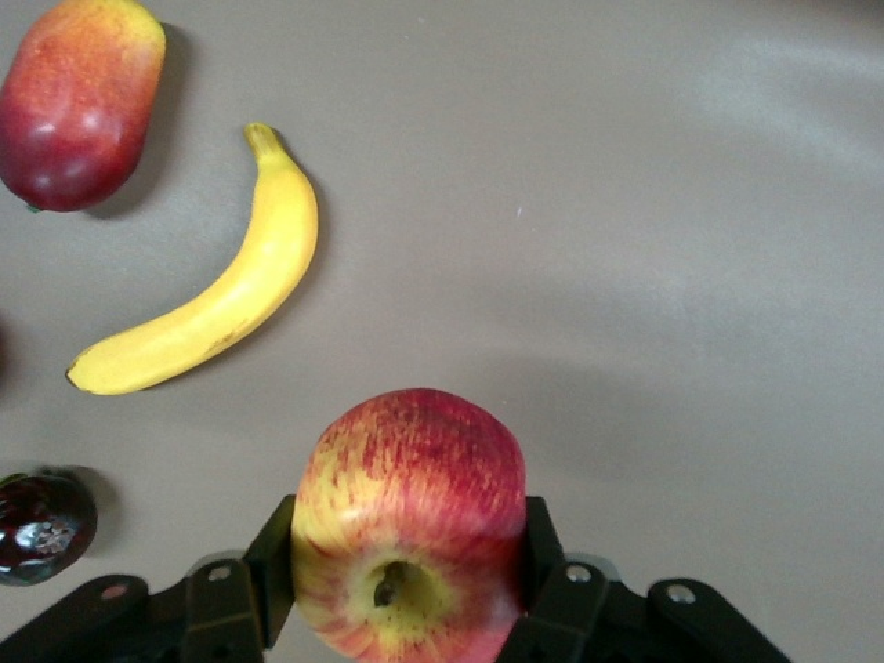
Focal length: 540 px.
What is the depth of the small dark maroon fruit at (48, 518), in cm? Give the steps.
Real size ≈ 6.1 cm
Opposite edges: (48, 471), (48, 579)
Apparent size = 579 - 471 = 108 px
Depth = focal length × real size / apparent size = 540 × 6.1 / 108 = 30.5 cm
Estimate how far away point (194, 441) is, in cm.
34.6
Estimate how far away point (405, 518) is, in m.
0.125
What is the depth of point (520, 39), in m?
0.325
